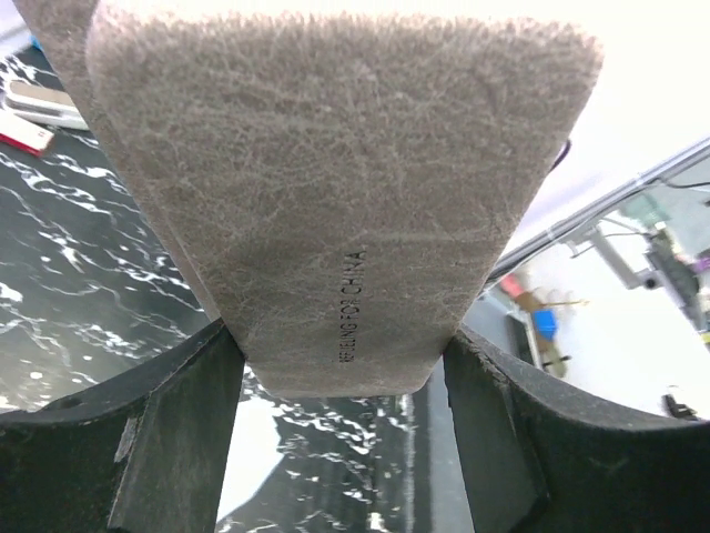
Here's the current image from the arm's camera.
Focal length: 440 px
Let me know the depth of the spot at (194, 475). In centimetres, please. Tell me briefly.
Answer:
It's about 9.6 cm away.
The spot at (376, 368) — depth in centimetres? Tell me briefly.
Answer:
That's 14.7 cm.
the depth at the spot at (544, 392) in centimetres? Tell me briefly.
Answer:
Roughly 8.2 cm from the viewpoint.
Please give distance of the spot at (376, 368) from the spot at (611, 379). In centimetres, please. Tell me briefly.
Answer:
Roughly 297.1 cm in a straight line.
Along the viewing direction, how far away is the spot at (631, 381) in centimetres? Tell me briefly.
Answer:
Looks like 247.5 cm.
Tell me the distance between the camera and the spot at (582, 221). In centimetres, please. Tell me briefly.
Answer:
It's about 101.2 cm away.
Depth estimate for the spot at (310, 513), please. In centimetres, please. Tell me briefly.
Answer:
54.0 cm.
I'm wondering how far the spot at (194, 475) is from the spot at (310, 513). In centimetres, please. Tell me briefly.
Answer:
Roughly 51.5 cm in a straight line.
